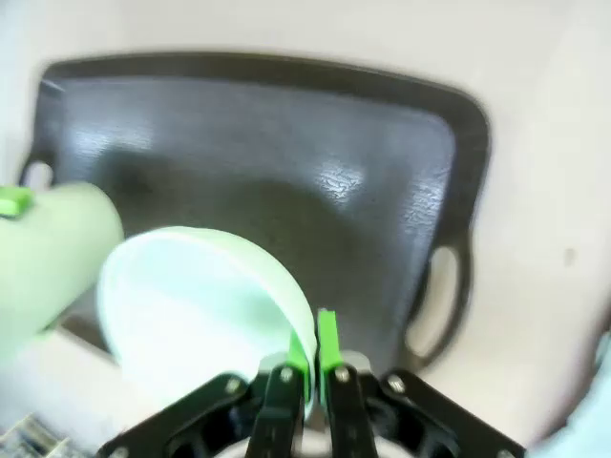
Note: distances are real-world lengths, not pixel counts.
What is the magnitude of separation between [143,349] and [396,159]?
0.635 feet

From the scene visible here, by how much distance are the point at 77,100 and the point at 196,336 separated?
0.833ft

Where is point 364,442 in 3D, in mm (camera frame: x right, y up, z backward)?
(14, -51, -74)

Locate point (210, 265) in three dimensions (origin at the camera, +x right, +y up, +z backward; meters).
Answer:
(-0.044, -0.014, -0.155)

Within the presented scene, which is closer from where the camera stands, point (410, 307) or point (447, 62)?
point (447, 62)

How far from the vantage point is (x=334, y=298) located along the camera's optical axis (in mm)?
258

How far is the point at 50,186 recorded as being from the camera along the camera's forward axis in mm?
289

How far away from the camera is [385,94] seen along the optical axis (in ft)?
0.666

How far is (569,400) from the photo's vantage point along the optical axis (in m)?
0.244

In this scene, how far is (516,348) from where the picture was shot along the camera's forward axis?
0.244 m

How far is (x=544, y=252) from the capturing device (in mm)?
219

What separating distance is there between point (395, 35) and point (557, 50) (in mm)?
124

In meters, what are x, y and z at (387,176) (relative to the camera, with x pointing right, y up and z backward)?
(0.054, 0.040, -0.226)

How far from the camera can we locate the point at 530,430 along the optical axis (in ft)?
0.855

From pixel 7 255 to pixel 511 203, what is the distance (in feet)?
1.003

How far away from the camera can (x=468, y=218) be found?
202 mm

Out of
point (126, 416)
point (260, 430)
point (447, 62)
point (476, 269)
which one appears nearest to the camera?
point (260, 430)

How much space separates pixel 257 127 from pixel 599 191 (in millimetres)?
266

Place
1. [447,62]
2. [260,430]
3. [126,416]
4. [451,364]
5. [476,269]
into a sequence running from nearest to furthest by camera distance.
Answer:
[260,430], [447,62], [476,269], [451,364], [126,416]

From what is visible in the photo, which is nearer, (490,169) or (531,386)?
(490,169)

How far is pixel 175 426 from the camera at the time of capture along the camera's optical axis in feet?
0.268

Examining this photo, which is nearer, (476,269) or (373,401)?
(373,401)

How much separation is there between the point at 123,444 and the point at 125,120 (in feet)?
0.848
